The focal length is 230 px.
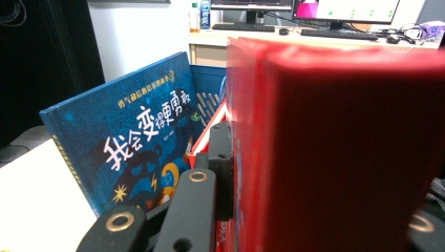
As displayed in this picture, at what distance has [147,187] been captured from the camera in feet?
0.860

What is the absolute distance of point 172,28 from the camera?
145.6 cm

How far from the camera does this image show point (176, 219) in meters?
0.061

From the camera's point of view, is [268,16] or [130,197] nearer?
[130,197]

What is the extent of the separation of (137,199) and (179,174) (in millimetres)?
83

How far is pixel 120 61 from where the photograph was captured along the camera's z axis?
1.662 meters

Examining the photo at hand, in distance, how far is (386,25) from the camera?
152.6cm

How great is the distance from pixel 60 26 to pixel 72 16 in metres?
0.091

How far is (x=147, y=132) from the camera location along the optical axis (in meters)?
0.259

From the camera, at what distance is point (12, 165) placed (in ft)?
1.811

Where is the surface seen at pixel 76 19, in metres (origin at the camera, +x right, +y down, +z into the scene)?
(-0.860, -0.630, 1.335)

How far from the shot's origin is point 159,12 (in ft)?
4.686

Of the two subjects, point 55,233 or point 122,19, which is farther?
point 122,19

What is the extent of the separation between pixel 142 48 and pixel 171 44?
227 millimetres

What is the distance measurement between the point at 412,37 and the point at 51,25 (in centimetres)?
210.6

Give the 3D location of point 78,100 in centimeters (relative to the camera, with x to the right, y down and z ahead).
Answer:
(-11.5, -2.1, 18.1)
